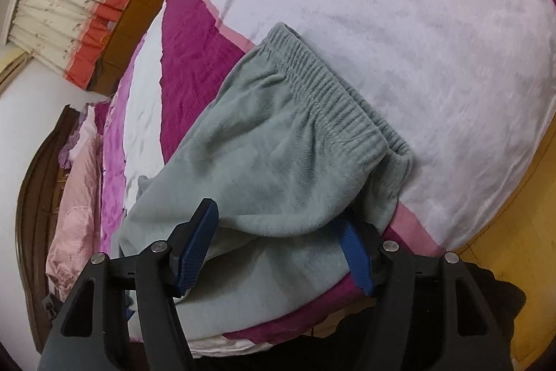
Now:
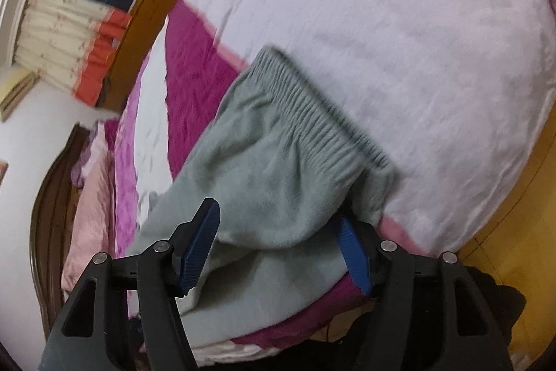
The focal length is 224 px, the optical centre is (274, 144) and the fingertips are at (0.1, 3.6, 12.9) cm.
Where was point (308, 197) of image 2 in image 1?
[327, 180]
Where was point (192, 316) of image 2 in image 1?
[182, 308]
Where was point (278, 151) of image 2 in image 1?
[291, 131]
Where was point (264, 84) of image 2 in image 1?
[276, 61]
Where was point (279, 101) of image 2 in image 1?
[293, 80]
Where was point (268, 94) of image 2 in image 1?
[280, 72]
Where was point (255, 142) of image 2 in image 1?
[262, 123]
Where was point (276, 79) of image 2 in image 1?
[290, 57]
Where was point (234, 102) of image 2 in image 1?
[239, 81]
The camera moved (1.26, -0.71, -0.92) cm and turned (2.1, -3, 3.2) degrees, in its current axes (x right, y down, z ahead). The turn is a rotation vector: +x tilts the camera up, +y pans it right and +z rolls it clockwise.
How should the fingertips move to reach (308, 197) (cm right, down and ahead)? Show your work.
In image 1: (327, 180)
Lens distortion: small
Corrected for the turn = (327, 180) rotated by (-2.1, 3, -3.2) degrees = (342, 186)
Parallax in x = 342 - 308 = 34 px
Pixels from centre = 342 - 274 = 68 px
Depth = (focal length * move right - pixels from centre * move ahead) / parallax = (224 * 1.26 - 68 * (-0.92)) / 34 = (282.24 - (-62.56)) / 34 = 344.8 / 34 = 10.1 cm
Right of the camera = (x - centre x) * depth / focal length = (308 - 274) * 10.1 / 224 = 1.5 cm
Down from the camera = (y - centre y) * depth / focal length = (197 - 144) * 10.1 / 224 = 2.4 cm
Offset = (right, down, depth) - fingertips = (1.5, 2.4, 10.1) - (0.1, 3.6, 12.9) = (1.4, -1.2, -2.8) cm
Between the fingers? no
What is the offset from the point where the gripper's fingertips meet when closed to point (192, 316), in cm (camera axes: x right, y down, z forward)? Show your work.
In image 1: (182, 308)
Lens distortion: too large to triangulate
Depth by eye ~ 18.2 cm
Right of the camera ~ -9.2 cm
Down from the camera ~ 19.3 cm
Offset = (right, down, depth) - fingertips = (-9.2, 19.3, 18.2) - (0.1, 3.6, 12.9) = (-9.3, 15.7, 5.3) cm
Between the fingers? no
